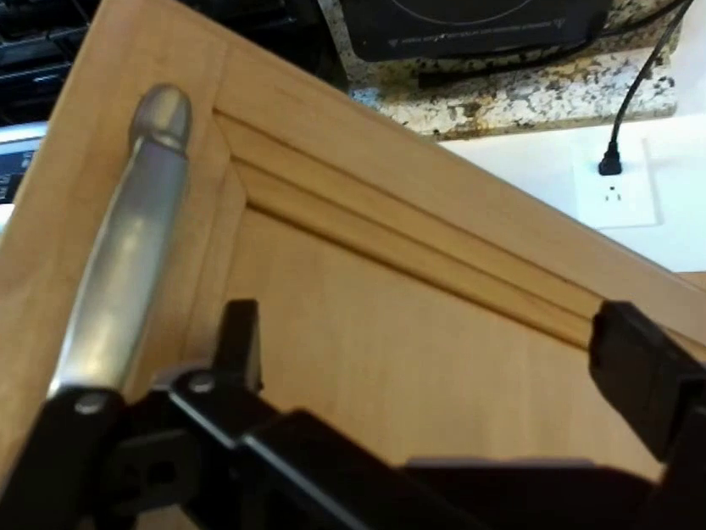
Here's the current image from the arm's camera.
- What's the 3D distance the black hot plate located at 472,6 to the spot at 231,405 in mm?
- Estimated: 702 millimetres.
